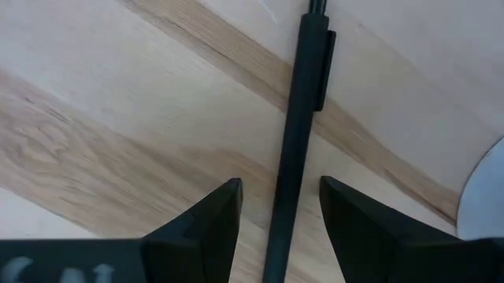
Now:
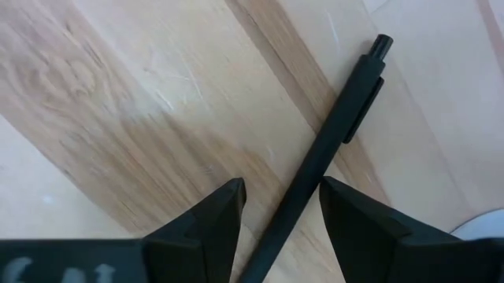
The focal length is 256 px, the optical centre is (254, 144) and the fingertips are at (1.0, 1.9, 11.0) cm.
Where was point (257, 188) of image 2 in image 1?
[246, 182]
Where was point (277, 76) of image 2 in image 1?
[223, 70]
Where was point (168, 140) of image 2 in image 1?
[149, 166]
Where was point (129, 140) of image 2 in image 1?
[117, 178]
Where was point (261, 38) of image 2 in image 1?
[193, 40]
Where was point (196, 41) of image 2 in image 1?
[134, 68]
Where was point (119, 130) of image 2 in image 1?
[105, 172]
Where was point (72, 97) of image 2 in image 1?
[56, 157]
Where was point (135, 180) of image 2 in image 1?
[136, 211]
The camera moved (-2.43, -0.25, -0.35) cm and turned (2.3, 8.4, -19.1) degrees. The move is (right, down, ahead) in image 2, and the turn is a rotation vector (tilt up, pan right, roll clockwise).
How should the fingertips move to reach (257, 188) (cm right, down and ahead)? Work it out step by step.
Same point in image 1: (246, 182)
Lens distortion: small
Without the rotation = (246, 182) rotated by (-2.3, -8.4, 19.1) degrees = (194, 182)
Parallax in x = 194 - 257 = -63 px
Pixels from centre = 194 - 254 = -60 px
Depth = (focal length × move right - pixels from centre × move ahead) / parallax = (256 × (-2.43) - (-60) × (-0.35)) / (-63) = (-622.08 - 21) / (-63) = -643.08 / (-63) = 10.2 cm
Right of the camera = (x - centre x) × depth / focal length = (257 - 254) × 10.2 / 256 = 0.1 cm
Down from the camera = (y - centre y) × depth / focal length = (188 - 144) × 10.2 / 256 = 1.8 cm
From the fingertips = (right, down, depth) - fingertips = (0.1, 1.8, 10.2) - (1.0, 1.9, 11.0) = (-0.9, -0.1, -0.8) cm
Would closing now pinch that exact spot? yes
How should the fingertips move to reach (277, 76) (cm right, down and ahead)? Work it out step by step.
Same point in image 1: (223, 70)
Lens distortion: small
Without the rotation = (223, 70) rotated by (-2.3, -8.4, 19.1) degrees = (210, 67)
Parallax in x = 210 - 277 = -67 px
Pixels from centre = 210 - 254 = -44 px
Depth = (focal length × move right - pixels from centre × move ahead) / parallax = (256 × (-2.43) - (-44) × (-0.35)) / (-67) = (-622.08 - 15.4) / (-67) = -637.48 / (-67) = 9.5 cm
Right of the camera = (x - centre x) × depth / focal length = (277 - 254) × 9.5 / 256 = 0.9 cm
Down from the camera = (y - centre y) × depth / focal length = (76 - 144) × 9.5 / 256 = -2.5 cm
From the fingertips = (right, down, depth) - fingertips = (0.9, -2.5, 9.5) - (1.0, 1.9, 11.0) = (-0.1, -4.4, -1.5) cm
Would closing now pinch that exact spot? no
